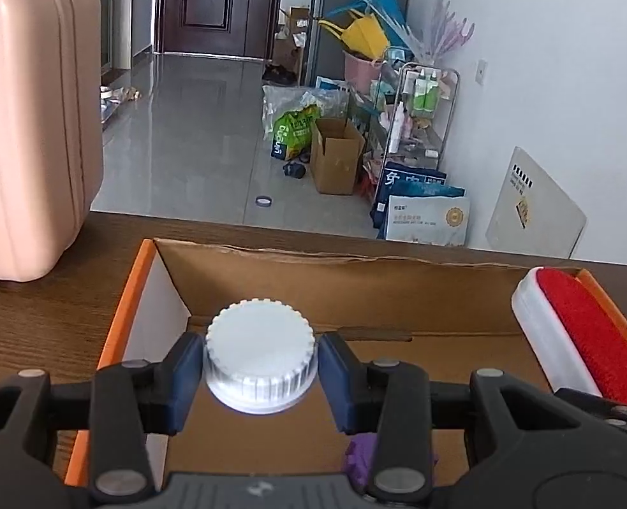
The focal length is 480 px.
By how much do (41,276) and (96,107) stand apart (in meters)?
0.145

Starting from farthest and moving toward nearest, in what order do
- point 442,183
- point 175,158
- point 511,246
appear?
point 175,158, point 442,183, point 511,246

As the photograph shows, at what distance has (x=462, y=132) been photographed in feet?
5.732

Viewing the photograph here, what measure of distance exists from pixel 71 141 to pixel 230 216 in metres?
1.661

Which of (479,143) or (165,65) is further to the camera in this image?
(165,65)

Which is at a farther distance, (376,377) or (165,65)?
(165,65)

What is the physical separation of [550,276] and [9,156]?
12.94 inches

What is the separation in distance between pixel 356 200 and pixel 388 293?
1846mm

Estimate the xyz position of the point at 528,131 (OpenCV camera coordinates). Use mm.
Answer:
(645, -352, 1283)

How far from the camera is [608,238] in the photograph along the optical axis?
0.925 meters

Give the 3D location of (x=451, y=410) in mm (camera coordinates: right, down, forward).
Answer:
(32, 35, 100)

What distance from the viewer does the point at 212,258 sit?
0.303m

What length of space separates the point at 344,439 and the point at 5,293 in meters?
0.272

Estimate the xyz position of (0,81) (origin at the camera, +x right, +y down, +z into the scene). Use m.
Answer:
(-0.183, -0.101, 0.223)

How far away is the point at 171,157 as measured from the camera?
235.9 cm

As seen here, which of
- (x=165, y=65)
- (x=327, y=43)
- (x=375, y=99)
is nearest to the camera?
(x=375, y=99)

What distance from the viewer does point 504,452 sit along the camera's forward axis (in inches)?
2.64

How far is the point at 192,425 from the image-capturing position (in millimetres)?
261

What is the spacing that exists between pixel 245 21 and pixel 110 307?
4.380 m

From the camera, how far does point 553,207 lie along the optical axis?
3.703 ft

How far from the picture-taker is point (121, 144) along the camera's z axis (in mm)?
2401

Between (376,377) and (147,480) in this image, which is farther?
(376,377)

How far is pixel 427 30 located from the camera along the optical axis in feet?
7.129
